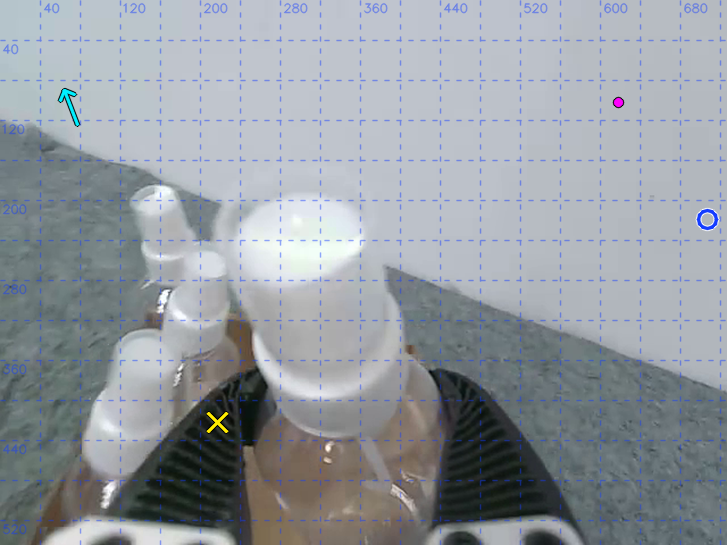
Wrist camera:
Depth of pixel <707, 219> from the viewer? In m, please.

It's about 0.356 m away.

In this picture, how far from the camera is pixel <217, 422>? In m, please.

Estimated at 0.099 m.

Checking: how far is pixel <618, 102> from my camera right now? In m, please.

It's roughly 0.330 m from the lens.

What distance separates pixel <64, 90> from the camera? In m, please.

The depth is 0.440 m.

